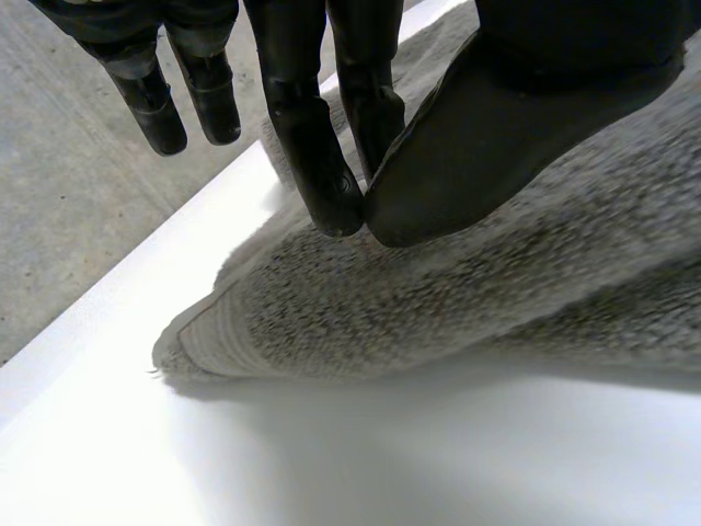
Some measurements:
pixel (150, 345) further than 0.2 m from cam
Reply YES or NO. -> YES.
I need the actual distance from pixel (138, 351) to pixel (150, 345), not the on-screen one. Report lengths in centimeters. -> Approx. 1.1 cm.
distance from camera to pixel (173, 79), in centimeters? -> Approx. 53.4 cm.
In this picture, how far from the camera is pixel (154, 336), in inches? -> Approx. 12.6 in.
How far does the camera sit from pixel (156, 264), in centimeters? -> Approx. 42.9 cm.
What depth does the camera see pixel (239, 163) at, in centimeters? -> Approx. 56.2 cm.
